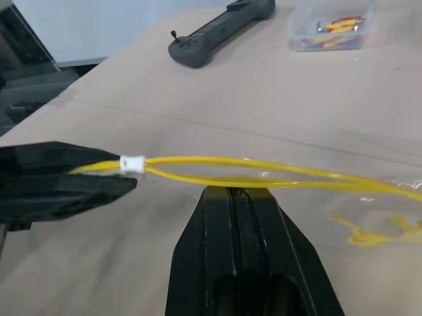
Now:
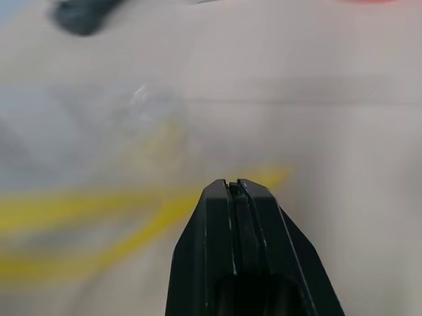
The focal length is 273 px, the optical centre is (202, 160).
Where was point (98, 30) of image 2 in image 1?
[206, 65]
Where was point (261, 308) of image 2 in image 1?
on the gripper
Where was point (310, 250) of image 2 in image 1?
on the gripper
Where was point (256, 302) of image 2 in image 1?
on the gripper
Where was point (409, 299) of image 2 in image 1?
out of view
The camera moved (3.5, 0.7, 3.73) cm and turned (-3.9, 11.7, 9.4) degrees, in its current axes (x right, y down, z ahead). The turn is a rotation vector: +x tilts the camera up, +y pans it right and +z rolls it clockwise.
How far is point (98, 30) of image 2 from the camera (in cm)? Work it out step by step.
Match in image 1: (206, 65)
Lens distortion: small
With the camera's turn undone = (206, 65) rotated by (3.9, -11.7, -9.4) degrees = (131, 46)
Parallax in x = 131 − 98 = 33 px
Pixels from centre = 131 − 202 = -71 px
Depth = (focal length × move right − pixels from centre × move ahead) / parallax = (273 × 3.5 − (-71) × 3.73) / 33 = (955.5 − (-264.83)) / 33 = 1220.33 / 33 = 37.0 cm
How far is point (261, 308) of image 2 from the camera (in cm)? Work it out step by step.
Match in image 1: it moves with the camera, so can't triangulate
Estimated depth ≈ 5.9 cm
